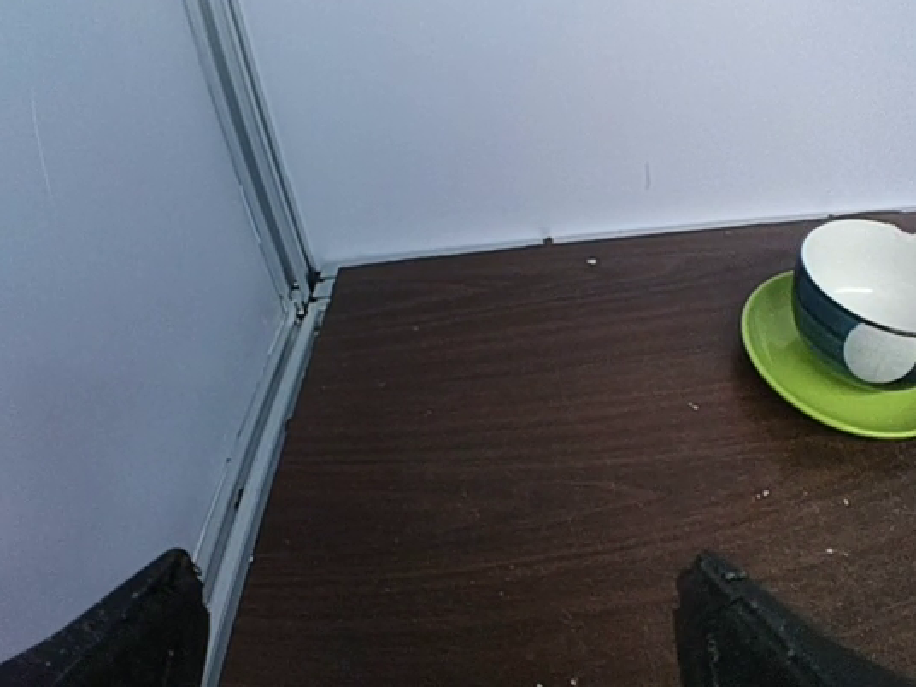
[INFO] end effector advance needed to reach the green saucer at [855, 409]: 14.2 centimeters
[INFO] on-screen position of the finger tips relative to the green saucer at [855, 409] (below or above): below
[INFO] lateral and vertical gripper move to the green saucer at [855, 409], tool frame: right 22.5 centimeters, down 7.3 centimeters
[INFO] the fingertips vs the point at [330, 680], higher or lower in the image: higher
